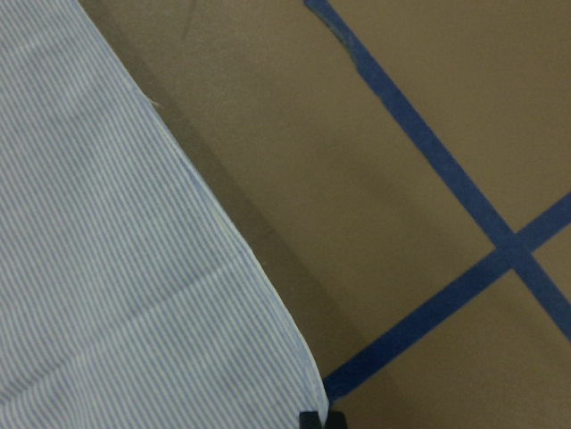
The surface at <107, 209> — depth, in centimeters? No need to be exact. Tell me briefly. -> The z-distance from the camera to the surface at <107, 209> is 18 centimeters.
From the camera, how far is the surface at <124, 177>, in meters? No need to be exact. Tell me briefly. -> The depth of the surface at <124, 177> is 0.18 meters.
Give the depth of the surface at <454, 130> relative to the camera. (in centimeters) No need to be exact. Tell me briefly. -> The surface at <454, 130> sits 18 centimeters from the camera.
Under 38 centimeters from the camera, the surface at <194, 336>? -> yes
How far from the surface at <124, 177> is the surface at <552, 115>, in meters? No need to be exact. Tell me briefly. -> The surface at <552, 115> and the surface at <124, 177> are 0.19 meters apart.
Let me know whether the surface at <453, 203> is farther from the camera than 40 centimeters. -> no
